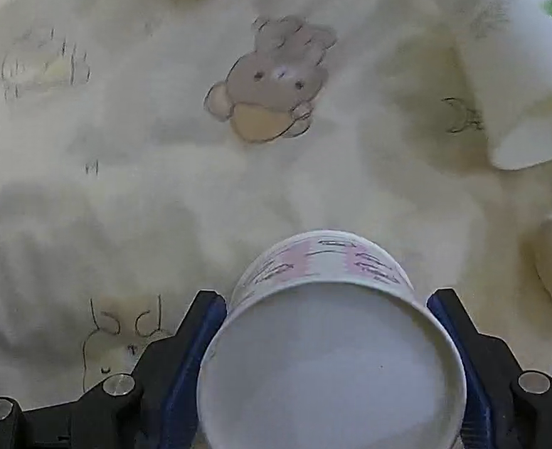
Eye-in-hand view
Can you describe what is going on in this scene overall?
A gripper with dark jaws is at the bottom of the view, with a paper-style cup held or positioned between them. Below is a pale cloth printed with cartoon animals, and another white cup is partly visible at the upper right.
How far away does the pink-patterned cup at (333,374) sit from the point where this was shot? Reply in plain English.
Maybe 8.2 cm.
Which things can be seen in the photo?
There are two cups, a pale printed cloth, the gripper's dark jaws and part of a pale object cut off at the right edge.
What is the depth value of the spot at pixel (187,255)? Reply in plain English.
The depth is 16.3 cm.
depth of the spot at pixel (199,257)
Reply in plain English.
Its depth is about 16.3 cm.
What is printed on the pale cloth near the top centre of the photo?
It is a greyish-brown cartoon animal, like a bear, with a tan patch on its lower part.
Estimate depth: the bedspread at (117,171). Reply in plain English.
Around 18.8 cm.
